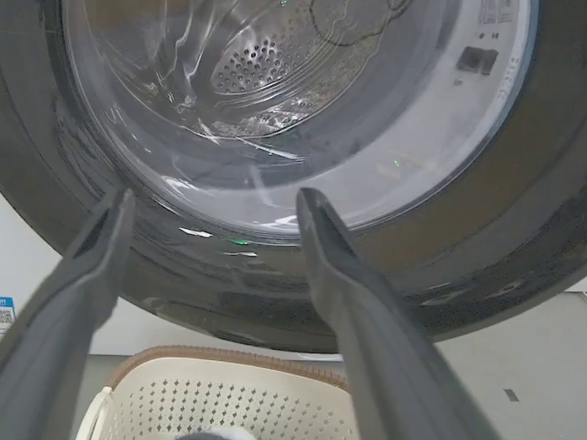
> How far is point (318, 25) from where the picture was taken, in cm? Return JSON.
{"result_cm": 36.3}
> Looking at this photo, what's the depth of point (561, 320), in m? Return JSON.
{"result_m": 0.915}
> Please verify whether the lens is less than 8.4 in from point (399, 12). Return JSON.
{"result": false}
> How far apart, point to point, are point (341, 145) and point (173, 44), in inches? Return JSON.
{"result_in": 7.5}
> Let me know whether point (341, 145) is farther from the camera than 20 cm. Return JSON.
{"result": true}
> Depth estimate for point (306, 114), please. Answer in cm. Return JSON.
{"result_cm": 41.4}
